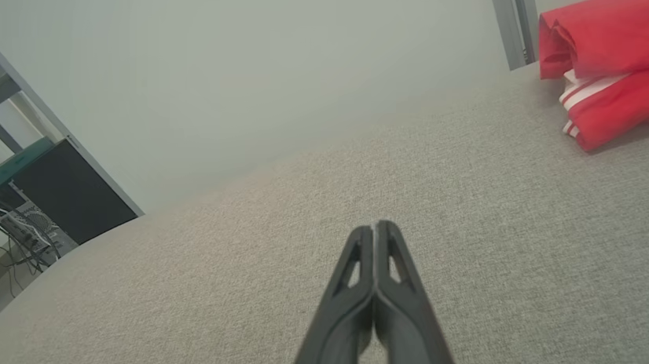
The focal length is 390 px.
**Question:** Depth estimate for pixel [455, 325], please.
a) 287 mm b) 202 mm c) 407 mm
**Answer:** b

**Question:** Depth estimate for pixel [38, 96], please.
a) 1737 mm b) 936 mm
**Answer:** b

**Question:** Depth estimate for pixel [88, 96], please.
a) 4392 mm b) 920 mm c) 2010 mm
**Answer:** b

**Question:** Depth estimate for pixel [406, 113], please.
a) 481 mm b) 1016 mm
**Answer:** a

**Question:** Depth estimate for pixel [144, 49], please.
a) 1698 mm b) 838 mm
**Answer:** b

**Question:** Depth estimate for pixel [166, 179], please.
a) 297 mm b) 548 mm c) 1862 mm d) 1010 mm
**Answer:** d

